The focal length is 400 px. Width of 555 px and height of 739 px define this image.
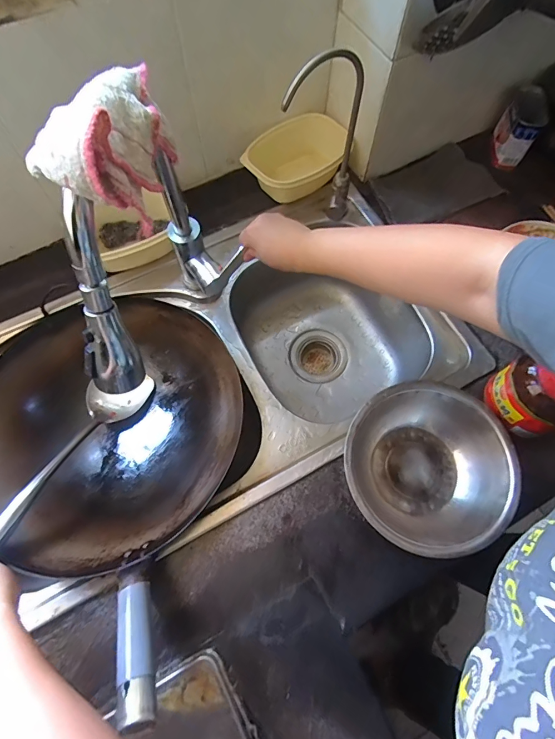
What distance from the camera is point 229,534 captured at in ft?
1.692

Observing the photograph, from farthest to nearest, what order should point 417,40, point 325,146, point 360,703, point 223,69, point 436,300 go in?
point 325,146, point 223,69, point 417,40, point 360,703, point 436,300

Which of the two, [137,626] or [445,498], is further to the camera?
[445,498]

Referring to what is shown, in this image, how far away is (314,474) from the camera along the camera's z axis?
0.541 meters

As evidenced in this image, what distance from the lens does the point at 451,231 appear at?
14.04 inches

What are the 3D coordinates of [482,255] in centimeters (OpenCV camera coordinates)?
(16.9, -9.4, 33.1)

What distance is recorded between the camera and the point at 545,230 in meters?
0.629

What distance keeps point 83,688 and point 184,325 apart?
46.9cm

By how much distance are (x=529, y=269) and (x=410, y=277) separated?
0.107 metres

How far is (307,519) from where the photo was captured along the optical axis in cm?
52.2

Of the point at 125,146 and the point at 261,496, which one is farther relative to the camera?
the point at 261,496

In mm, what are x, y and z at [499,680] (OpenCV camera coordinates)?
(158, 221, 285)

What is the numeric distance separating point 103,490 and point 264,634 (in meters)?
0.308

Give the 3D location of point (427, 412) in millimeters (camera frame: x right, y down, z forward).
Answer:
(199, 56, 533)

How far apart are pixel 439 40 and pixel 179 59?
0.342 meters

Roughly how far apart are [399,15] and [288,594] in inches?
28.68

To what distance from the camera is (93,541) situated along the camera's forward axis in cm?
53.0

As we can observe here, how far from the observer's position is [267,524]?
20.41 inches

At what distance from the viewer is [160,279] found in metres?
0.657

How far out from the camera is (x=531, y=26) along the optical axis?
0.567 metres

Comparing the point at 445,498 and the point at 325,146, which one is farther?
the point at 325,146

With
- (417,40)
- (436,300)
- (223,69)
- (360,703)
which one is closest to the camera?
(436,300)

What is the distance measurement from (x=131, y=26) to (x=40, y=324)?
1.372 feet
